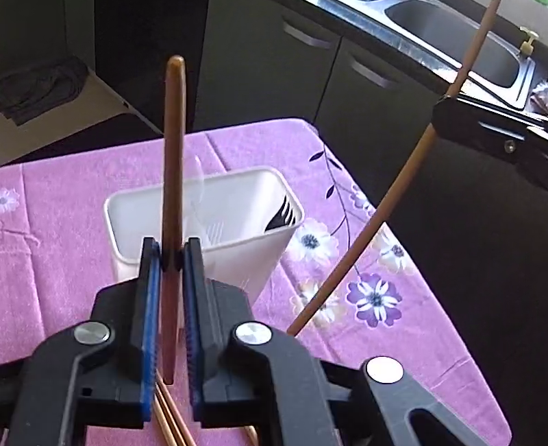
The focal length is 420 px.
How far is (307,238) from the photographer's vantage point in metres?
0.524

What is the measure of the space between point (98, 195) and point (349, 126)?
2.066 ft

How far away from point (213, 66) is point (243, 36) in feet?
0.561

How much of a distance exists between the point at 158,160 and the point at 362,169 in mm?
575

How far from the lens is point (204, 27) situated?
1.067 meters

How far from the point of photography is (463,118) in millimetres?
166

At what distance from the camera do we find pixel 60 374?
0.067 metres

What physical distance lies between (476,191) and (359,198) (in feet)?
1.221

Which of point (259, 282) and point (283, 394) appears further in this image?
point (259, 282)

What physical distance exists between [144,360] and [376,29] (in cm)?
86.1

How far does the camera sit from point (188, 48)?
115.9 cm

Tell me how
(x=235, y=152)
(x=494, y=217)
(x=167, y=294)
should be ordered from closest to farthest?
1. (x=167, y=294)
2. (x=235, y=152)
3. (x=494, y=217)

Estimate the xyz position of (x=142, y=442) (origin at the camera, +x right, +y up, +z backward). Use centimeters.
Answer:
(-10.3, -20.3, -33.1)

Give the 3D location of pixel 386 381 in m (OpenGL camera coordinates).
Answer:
(0.023, -0.031, -0.077)

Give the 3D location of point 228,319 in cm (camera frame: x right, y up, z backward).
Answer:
(-0.9, -2.2, -9.3)

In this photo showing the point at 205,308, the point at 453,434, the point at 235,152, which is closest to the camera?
the point at 453,434

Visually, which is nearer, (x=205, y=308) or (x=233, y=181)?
(x=205, y=308)

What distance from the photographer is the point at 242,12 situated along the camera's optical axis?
0.950 m

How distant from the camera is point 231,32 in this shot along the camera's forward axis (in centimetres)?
101.4

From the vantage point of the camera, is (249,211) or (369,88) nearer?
(249,211)

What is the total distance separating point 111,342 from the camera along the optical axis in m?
0.078

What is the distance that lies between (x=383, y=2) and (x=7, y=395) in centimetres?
107.0

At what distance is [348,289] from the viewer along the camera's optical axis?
1.614 feet
